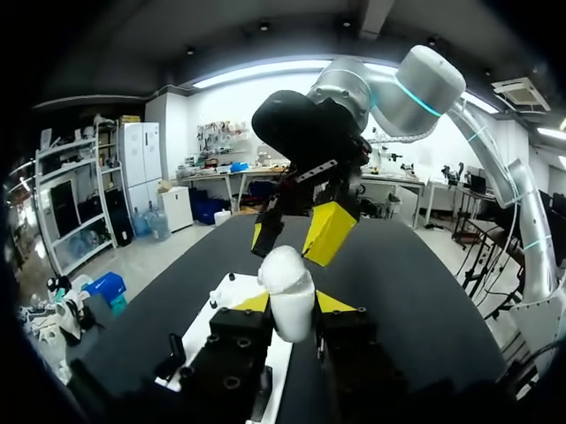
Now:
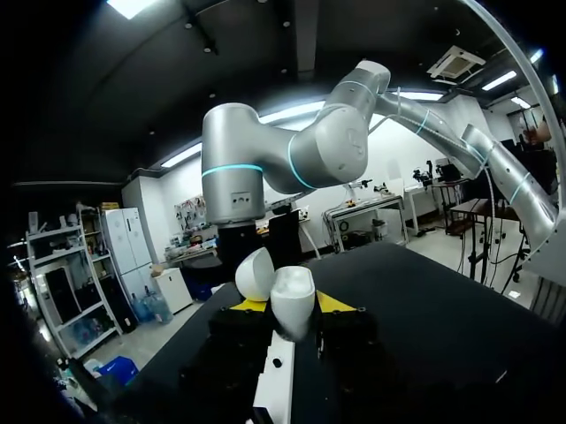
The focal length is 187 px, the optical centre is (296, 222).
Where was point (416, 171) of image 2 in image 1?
[447, 167]
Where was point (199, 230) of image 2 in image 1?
[217, 153]
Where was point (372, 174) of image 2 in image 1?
[404, 151]
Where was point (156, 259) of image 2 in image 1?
[167, 175]
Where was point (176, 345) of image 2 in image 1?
[175, 275]
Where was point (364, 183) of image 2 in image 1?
[394, 156]
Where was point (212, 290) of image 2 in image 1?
[216, 215]
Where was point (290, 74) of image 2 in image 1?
[351, 28]
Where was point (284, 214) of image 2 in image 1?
hidden
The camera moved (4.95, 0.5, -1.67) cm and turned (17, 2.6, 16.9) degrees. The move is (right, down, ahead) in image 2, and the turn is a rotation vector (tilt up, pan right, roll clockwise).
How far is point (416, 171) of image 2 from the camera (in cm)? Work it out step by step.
In image 1: (447, 167)
Lens distortion: too large to triangulate
Depth ≈ 243.0 cm
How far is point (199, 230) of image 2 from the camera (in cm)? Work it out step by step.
In image 1: (217, 153)
Lens distortion: too large to triangulate
Depth ≈ 322.7 cm
